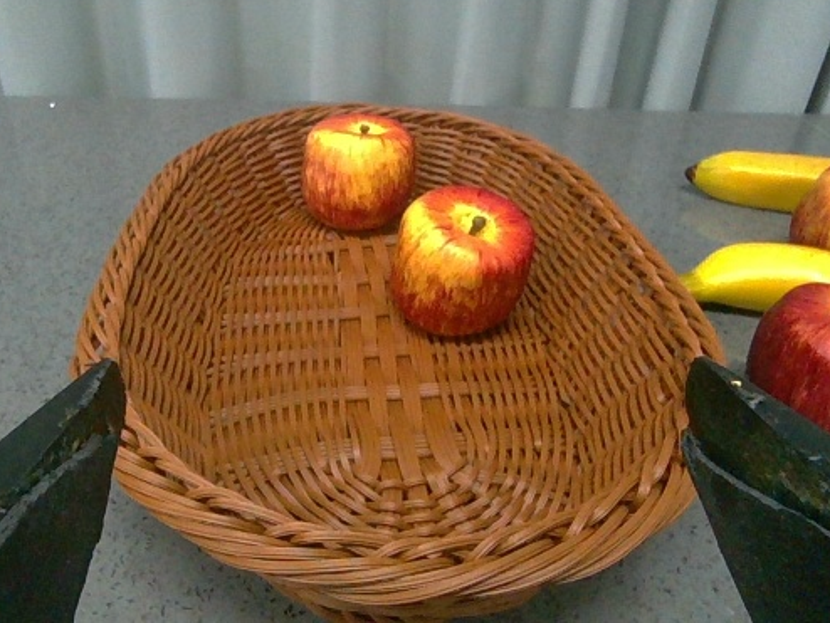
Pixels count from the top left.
Gripper-to-apple basket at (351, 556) alignment offset, please. (in centimeters) Roughly is fine. Digits only. Positive means left and up.
+0, -8
With 1 cm more along my pointing direction, would I still be short of the apple basket? Reply YES or NO.
YES
